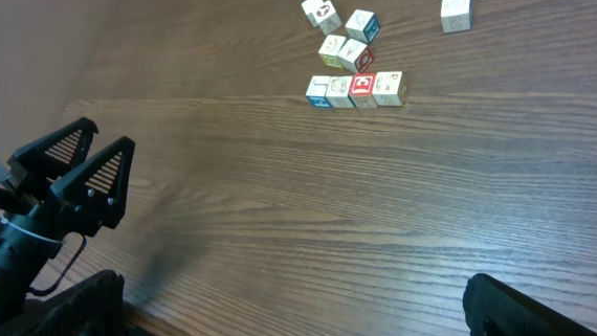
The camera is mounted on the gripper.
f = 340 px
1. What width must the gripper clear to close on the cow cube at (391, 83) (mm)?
38
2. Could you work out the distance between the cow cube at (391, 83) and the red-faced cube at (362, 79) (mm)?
37
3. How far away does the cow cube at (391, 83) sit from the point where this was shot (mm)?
391
